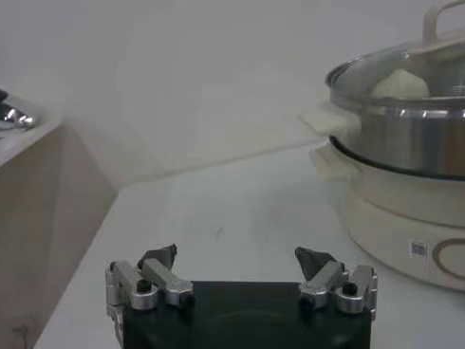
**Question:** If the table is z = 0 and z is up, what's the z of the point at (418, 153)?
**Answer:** 17.1 centimetres

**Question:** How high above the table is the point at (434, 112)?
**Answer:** 20.9 centimetres

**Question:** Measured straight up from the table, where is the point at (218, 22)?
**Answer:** 30.0 centimetres

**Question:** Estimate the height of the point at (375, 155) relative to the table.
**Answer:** 15.9 centimetres

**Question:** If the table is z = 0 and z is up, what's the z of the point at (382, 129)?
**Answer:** 19.0 centimetres

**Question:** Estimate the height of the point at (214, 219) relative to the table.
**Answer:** 0.0 centimetres

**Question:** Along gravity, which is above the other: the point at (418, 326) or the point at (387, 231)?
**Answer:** the point at (387, 231)

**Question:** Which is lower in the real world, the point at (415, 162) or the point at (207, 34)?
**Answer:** the point at (415, 162)

